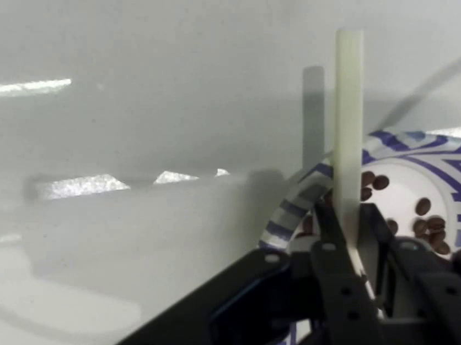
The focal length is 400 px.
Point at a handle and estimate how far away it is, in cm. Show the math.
Location: (349, 98)
Edge pixels: (333, 150), (361, 150)
Size in the image = 361 - 333 = 28 px
Actual size: about 1.1 cm
Distance = focal length * actual size / size in the image = 400 * 1.1 / 28 = 15.7 cm
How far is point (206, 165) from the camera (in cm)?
17.7
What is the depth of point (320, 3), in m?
0.17
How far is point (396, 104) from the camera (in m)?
0.19
